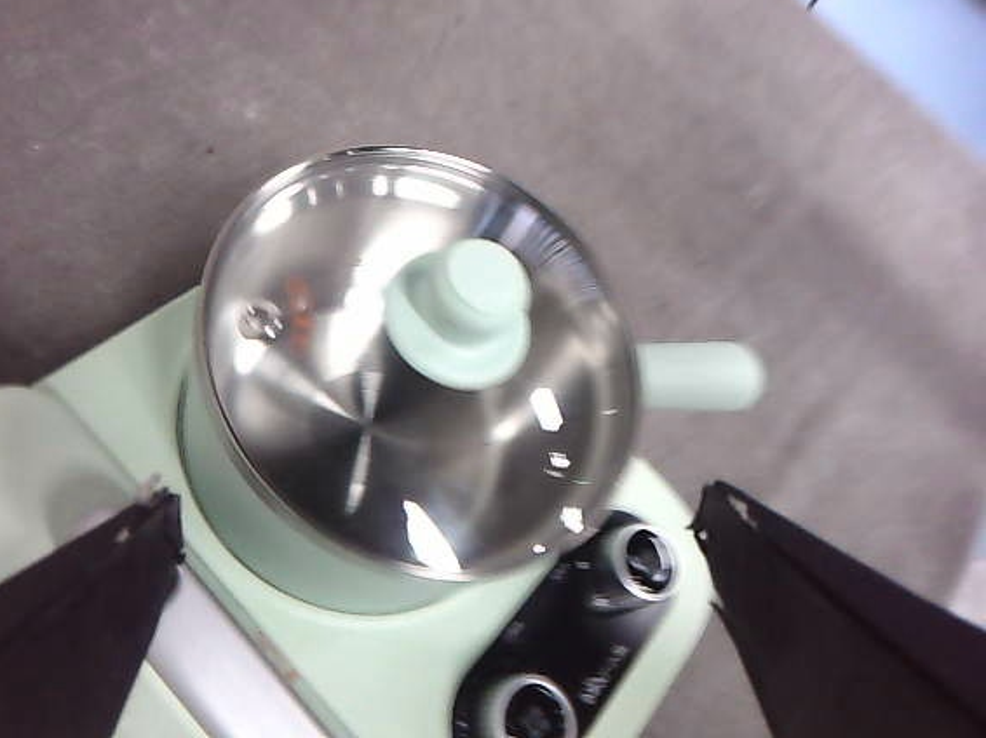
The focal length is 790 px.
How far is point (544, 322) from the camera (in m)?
0.287
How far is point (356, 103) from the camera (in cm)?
50.2
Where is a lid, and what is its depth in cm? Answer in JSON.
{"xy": [422, 390], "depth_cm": 25.2}
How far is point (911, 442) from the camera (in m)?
0.533
